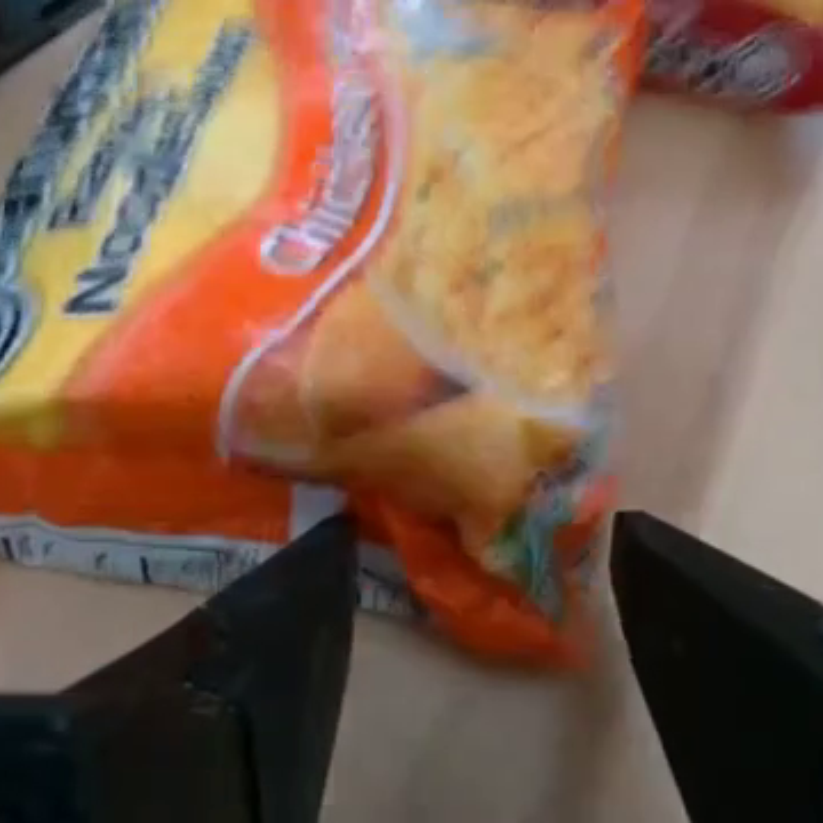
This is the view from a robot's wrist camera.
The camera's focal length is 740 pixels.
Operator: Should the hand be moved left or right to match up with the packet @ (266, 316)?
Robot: Left
